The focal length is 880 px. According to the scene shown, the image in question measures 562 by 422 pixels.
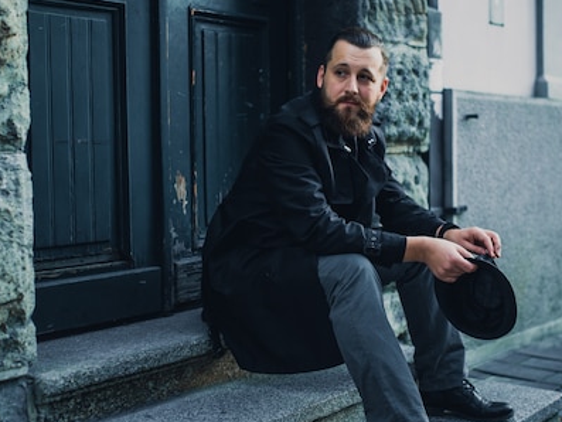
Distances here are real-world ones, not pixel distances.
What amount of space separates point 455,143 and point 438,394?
1780mm

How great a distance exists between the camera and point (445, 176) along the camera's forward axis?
4.92m

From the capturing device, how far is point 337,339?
9.64ft

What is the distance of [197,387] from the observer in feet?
11.2

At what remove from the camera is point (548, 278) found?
19.0 ft

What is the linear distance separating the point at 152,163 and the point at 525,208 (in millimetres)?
2732

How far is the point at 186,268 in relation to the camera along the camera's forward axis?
399cm

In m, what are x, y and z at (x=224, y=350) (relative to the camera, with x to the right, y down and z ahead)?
(-0.22, 0.55, 3.48)

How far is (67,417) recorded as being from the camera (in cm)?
295

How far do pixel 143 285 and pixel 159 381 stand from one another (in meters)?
0.63

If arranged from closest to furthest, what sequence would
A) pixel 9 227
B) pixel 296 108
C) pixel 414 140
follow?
1. pixel 9 227
2. pixel 296 108
3. pixel 414 140

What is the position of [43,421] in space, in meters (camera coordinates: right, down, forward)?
(-0.77, 0.68, 2.87)

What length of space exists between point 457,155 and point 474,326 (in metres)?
1.99

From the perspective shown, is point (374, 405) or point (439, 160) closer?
point (374, 405)

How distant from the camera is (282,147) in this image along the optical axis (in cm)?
319

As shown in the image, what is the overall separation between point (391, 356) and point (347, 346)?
5.8 inches

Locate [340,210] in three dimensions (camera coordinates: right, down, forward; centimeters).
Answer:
(23, 0, 343)

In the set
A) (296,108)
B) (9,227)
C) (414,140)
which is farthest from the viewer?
(414,140)

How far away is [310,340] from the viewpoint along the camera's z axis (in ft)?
10.4

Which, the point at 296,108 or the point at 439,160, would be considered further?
the point at 439,160

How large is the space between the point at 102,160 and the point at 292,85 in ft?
3.89

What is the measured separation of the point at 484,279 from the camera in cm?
301
